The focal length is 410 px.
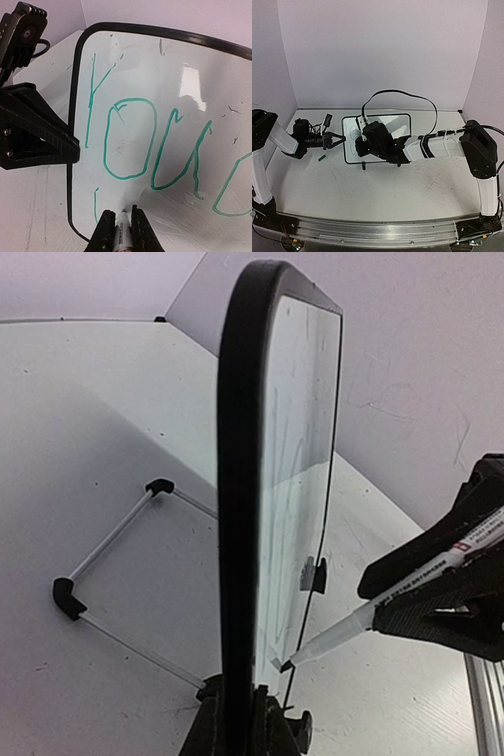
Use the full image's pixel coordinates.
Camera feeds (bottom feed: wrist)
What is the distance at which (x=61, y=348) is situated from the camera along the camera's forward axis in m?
0.423

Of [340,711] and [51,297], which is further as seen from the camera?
[51,297]

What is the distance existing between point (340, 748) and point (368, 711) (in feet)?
0.175

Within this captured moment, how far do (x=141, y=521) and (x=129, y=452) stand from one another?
0.282 ft

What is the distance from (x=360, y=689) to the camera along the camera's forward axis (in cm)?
30.2

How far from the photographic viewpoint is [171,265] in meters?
0.655

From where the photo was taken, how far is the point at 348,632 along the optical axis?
0.141m

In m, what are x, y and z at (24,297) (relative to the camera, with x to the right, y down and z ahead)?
(-0.289, -0.263, 0.416)

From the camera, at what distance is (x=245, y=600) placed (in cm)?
6.6

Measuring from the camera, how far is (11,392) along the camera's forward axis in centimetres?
31.1

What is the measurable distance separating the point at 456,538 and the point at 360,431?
2.111ft

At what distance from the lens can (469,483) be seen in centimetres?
17.5

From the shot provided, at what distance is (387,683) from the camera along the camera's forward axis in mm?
328

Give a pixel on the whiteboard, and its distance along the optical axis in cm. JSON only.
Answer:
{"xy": [235, 463], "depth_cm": 5.6}

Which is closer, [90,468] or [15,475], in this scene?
[15,475]

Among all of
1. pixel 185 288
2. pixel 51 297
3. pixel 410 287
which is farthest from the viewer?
pixel 185 288

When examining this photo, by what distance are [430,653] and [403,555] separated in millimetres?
339

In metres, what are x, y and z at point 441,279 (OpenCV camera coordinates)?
(0.347, -0.409, 0.609)
